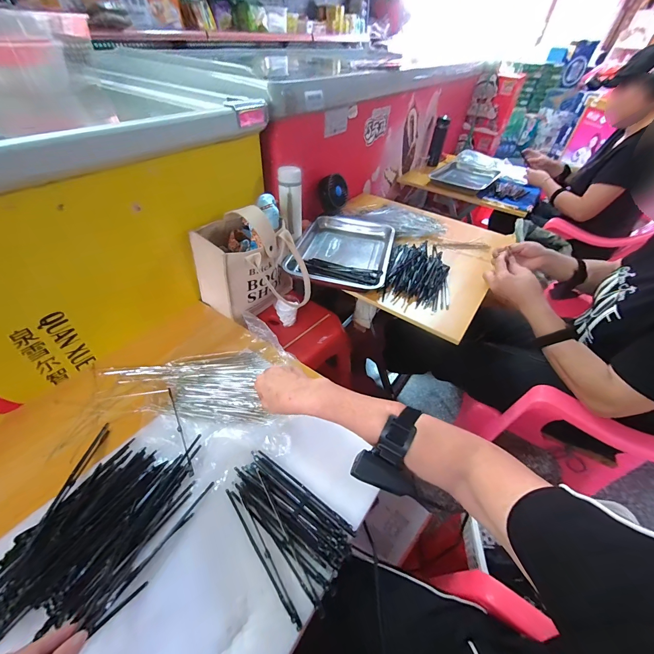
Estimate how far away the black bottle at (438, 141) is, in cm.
155.3
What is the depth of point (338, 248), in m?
0.88
